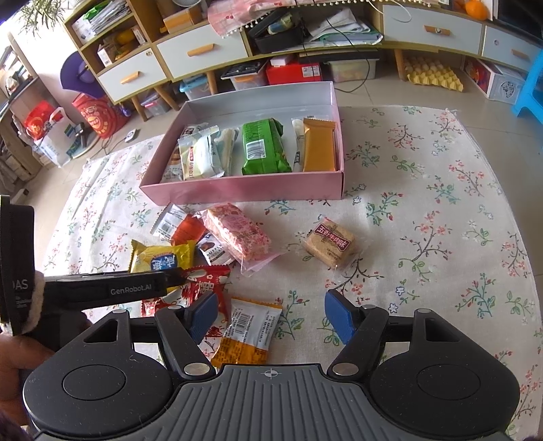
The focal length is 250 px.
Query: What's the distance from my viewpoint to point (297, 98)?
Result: approximately 363mm
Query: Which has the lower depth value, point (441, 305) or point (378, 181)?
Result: point (441, 305)
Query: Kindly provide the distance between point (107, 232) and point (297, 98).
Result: approximately 368mm
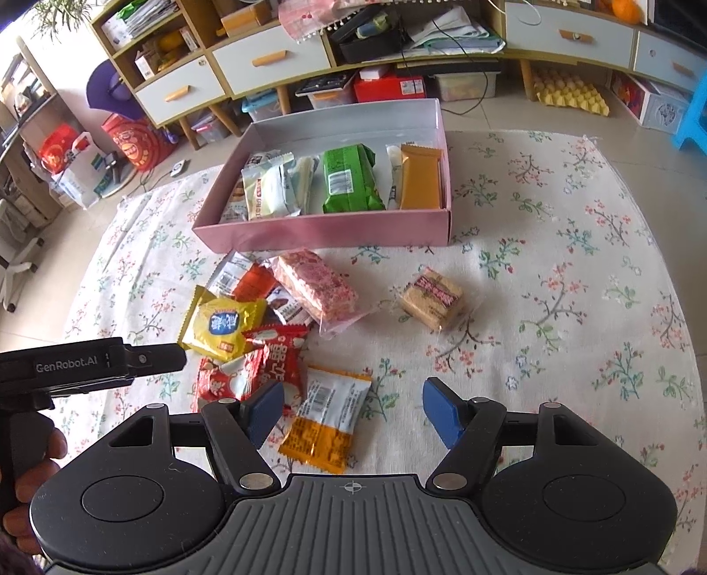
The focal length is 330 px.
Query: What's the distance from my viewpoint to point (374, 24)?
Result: approximately 681mm
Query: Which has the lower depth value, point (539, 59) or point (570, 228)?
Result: point (570, 228)
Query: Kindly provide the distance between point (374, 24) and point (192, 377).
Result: approximately 970mm
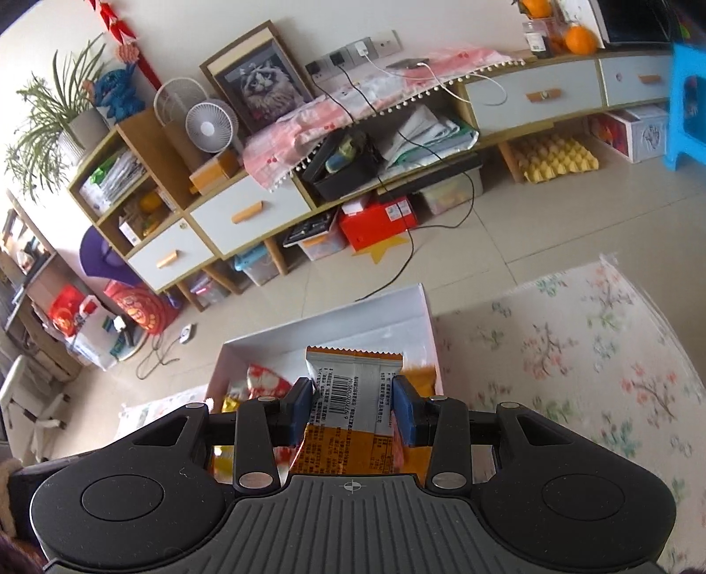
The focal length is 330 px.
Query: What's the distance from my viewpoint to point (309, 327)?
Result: approximately 360mm
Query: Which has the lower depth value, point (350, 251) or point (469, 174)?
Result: point (469, 174)
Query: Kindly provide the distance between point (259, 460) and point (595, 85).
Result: approximately 1173mm
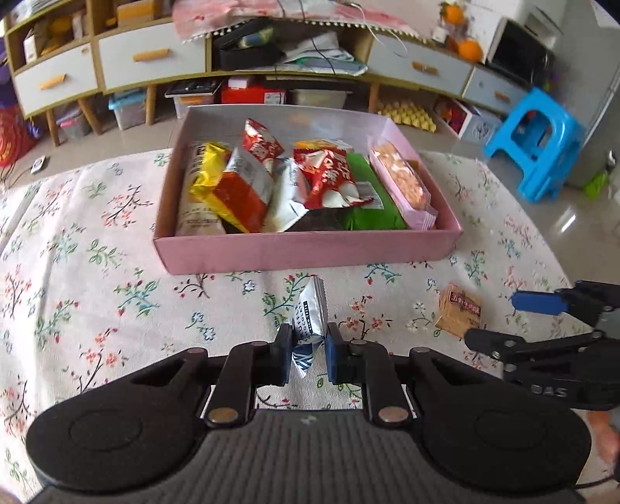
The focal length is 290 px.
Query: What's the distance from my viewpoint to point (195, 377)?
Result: approximately 77mm
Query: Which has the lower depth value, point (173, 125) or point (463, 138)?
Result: point (173, 125)
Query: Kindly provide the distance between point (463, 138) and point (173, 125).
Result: approximately 1265mm
